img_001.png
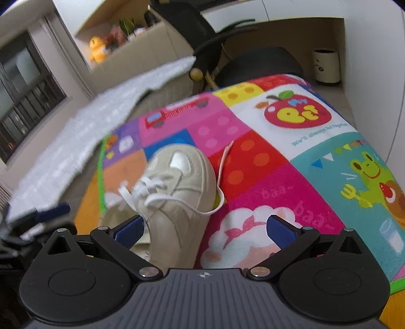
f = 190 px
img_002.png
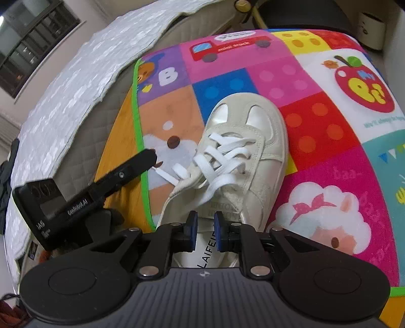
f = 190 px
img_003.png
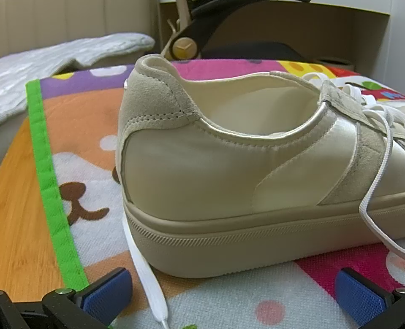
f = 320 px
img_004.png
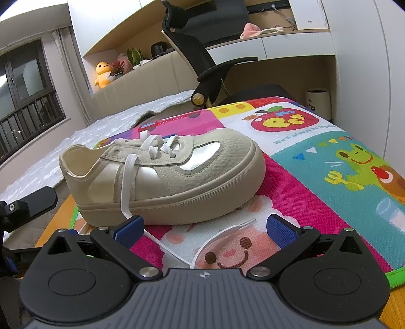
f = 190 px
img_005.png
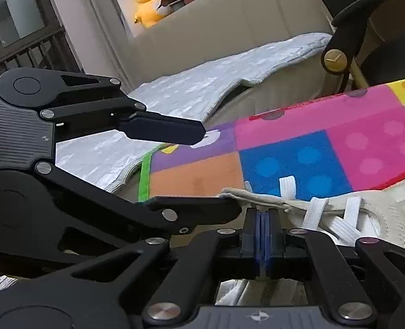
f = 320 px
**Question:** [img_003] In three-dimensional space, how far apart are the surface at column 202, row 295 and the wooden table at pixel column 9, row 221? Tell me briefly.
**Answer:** Estimated: 150 millimeters.

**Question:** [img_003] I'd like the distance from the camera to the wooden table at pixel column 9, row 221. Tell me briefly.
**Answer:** About 190 millimeters from the camera.

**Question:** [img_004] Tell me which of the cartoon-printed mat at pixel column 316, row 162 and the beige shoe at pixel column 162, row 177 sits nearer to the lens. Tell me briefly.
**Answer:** Should be the beige shoe.

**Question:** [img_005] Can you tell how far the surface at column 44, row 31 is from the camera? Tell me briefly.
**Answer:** It's about 2511 millimeters away.

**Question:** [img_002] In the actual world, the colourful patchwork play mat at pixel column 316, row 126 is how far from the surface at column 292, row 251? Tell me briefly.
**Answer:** They're about 208 millimeters apart.

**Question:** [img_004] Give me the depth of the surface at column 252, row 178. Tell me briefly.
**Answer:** That's 177 millimeters.

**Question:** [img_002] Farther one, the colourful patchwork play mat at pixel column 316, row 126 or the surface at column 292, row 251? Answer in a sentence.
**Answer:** The colourful patchwork play mat at pixel column 316, row 126 is the farther one.

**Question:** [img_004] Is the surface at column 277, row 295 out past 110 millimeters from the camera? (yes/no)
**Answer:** no

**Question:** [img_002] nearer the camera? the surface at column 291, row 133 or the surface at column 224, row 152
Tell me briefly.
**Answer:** The surface at column 224, row 152 is the nearer one.

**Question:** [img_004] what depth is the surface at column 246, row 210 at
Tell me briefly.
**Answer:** 180 millimeters, roughly.

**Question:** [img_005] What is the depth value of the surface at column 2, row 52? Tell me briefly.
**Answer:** Close to 2344 millimeters.

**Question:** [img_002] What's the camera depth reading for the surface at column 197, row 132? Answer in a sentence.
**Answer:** The camera is 270 millimeters from the surface at column 197, row 132.

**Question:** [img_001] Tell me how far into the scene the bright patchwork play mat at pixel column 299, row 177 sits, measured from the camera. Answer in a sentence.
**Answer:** The camera is 207 millimeters from the bright patchwork play mat at pixel column 299, row 177.

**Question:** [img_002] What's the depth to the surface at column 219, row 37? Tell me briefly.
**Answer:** Roughly 330 millimeters.

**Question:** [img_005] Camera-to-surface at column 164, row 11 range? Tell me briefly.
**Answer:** Roughly 1865 millimeters.

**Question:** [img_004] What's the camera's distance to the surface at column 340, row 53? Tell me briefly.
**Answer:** That's 681 millimeters.

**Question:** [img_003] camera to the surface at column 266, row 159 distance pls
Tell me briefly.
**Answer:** Estimated at 125 millimeters.

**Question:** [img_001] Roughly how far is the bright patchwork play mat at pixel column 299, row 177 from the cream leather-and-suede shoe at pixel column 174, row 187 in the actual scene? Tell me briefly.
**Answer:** Estimated: 146 millimeters.

